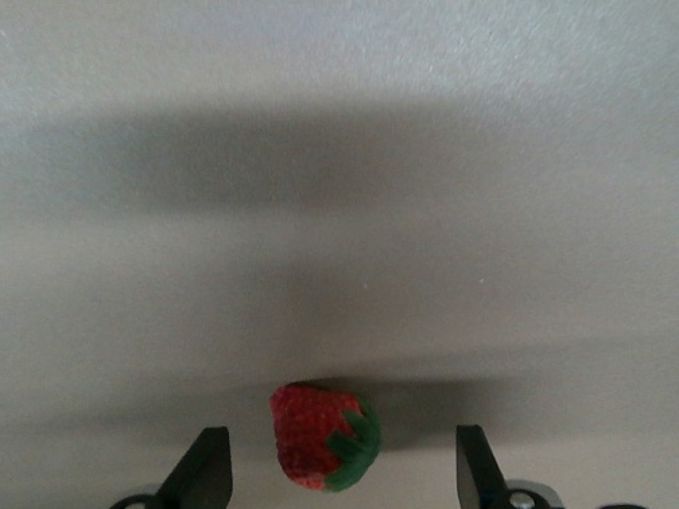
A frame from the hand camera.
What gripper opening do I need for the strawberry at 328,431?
3.3 centimeters
